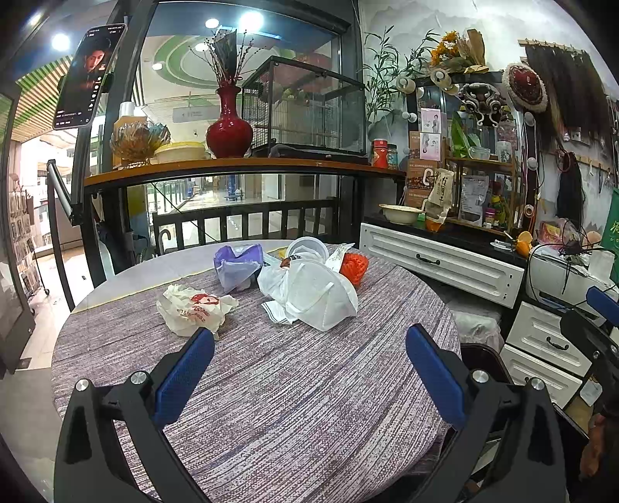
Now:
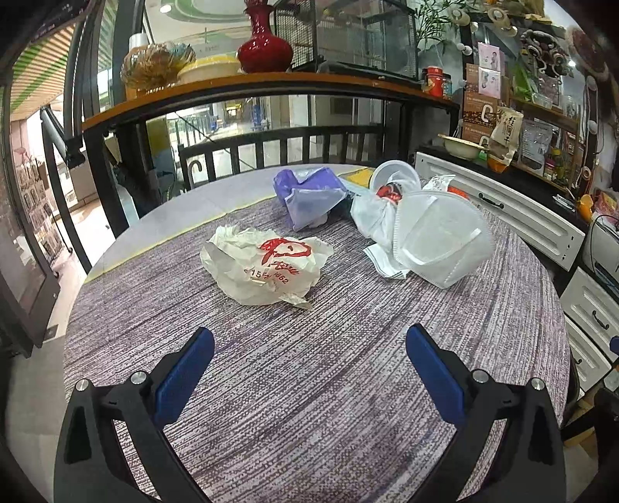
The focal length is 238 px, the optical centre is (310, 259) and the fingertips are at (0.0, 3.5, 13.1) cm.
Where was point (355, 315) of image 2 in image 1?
[248, 346]
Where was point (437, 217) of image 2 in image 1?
[306, 278]
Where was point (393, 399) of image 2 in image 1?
[258, 395]
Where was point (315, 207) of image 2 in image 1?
[238, 275]
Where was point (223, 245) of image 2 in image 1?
[169, 296]
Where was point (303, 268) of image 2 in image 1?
[211, 311]
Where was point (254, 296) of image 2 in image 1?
[185, 329]
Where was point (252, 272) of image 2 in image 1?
[181, 311]
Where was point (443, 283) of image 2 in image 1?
[322, 327]
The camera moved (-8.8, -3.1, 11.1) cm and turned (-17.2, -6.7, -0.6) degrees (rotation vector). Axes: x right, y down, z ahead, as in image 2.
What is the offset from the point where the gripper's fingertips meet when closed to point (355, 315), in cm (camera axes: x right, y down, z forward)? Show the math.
Same point in image 1: (248, 346)
Lens distortion: too large to triangulate
Depth by eye ≈ 21.3 cm
Right of the camera ≈ 4.2 cm
Down from the camera ≈ 5.1 cm
Offset = (right, down, depth) − fingertips = (4.2, 5.1, 21.3) − (0.0, 3.5, 13.1) = (4.2, 1.6, 8.2) cm
Is that point where the fingertips would close? no
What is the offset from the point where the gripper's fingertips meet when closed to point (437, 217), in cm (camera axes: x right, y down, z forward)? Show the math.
Same point in image 1: (306, 278)
Lens distortion: too large to triangulate
Depth by eye ≈ 19.7 cm
Right of the camera ≈ 11.9 cm
Down from the camera ≈ -3.9 cm
Offset = (right, down, depth) − fingertips = (11.9, -3.9, 19.7) − (0.0, 3.5, 13.1) = (11.9, -7.4, 6.6) cm
Is that point where the fingertips would close? no
